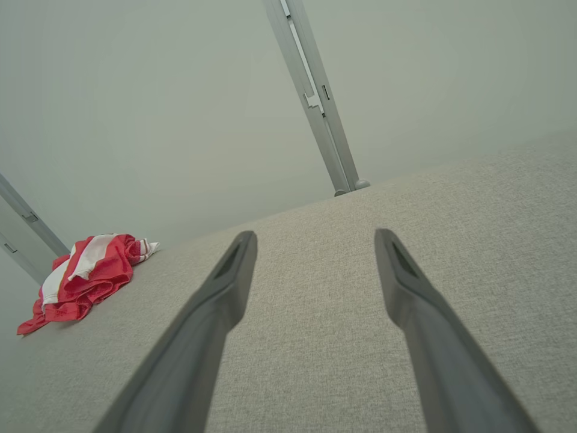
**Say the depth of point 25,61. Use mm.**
749mm

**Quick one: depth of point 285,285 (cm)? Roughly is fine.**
33cm

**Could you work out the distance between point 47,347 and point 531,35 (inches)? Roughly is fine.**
41in

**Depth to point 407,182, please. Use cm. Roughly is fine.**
44cm

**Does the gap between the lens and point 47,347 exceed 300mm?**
Yes

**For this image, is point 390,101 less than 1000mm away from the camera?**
Yes

